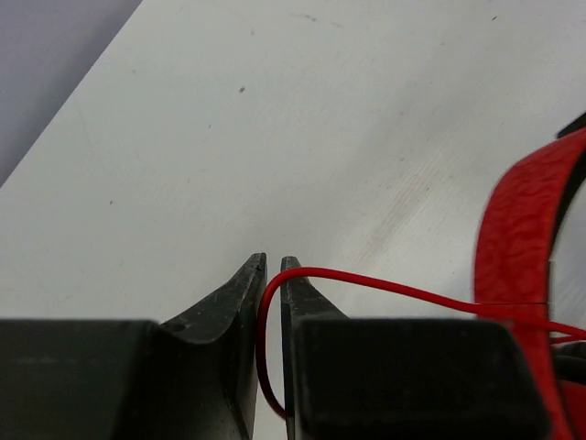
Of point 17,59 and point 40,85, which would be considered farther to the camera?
point 40,85

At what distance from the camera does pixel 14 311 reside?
0.450 metres

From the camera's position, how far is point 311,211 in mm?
363

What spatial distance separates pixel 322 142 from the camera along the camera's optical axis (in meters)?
0.373

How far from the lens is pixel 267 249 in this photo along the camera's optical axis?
14.52 inches

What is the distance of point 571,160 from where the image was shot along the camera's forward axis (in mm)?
130

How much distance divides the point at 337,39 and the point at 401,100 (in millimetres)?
102

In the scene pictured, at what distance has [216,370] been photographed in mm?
62

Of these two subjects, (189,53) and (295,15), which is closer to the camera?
(295,15)

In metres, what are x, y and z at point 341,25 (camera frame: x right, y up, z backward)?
(0.060, 0.217, -0.390)

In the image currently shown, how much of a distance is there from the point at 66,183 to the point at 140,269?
0.549 feet

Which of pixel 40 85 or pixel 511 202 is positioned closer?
pixel 511 202

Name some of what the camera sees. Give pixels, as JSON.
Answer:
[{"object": "cord", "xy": [385, 286]}]

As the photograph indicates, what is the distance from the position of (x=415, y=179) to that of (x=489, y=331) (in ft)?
1.071

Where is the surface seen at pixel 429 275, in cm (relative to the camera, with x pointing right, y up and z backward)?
(12.9, -4.6, -32.1)

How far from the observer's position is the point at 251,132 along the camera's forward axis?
1.308ft

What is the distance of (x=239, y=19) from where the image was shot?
1.413 ft

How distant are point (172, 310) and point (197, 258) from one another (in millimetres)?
62
